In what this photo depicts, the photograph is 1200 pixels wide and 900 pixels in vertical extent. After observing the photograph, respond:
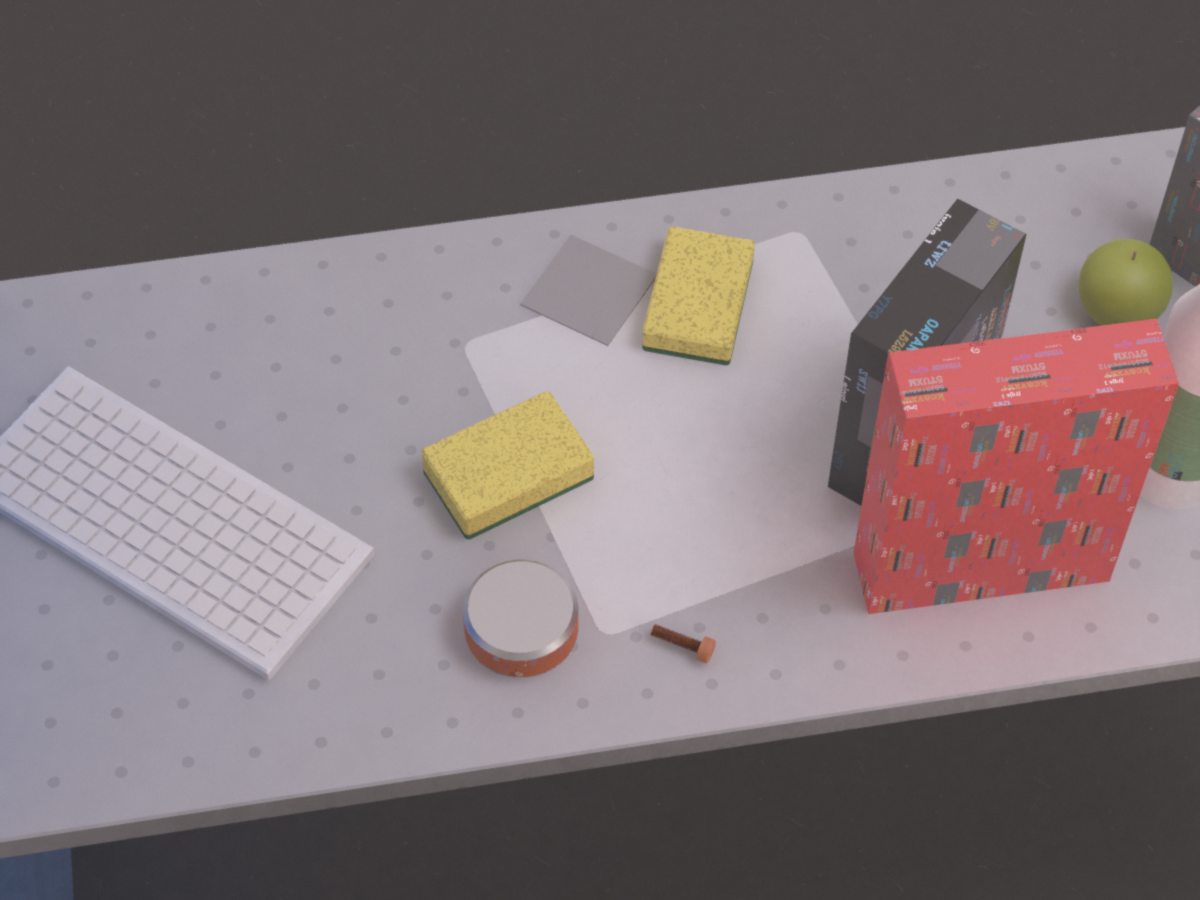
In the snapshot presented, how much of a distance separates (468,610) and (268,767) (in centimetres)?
18.3

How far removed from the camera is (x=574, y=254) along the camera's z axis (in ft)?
6.727

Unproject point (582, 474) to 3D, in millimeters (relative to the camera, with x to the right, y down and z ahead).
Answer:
(-13, 19, 1916)

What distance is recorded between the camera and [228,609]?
6.068ft

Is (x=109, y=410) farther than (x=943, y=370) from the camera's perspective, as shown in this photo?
Yes

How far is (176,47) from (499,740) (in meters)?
1.434

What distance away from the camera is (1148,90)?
2.959 m

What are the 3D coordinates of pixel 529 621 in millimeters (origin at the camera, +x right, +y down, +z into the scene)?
(-52, 125, 1825)

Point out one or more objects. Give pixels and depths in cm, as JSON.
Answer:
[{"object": "can", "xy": [520, 618], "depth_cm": 182.6}, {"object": "tile", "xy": [589, 290], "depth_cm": 203.0}]

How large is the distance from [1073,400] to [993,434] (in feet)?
0.192

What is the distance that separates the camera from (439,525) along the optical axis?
6.267 feet

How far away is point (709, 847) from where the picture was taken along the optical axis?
95.47 inches

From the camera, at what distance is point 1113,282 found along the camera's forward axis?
1964 millimetres

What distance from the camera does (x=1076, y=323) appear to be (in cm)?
201.8

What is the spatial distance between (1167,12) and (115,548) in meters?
1.670

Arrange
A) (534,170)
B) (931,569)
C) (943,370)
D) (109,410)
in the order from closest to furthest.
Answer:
1. (943,370)
2. (931,569)
3. (109,410)
4. (534,170)

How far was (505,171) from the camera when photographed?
2887mm

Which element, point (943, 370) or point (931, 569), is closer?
point (943, 370)
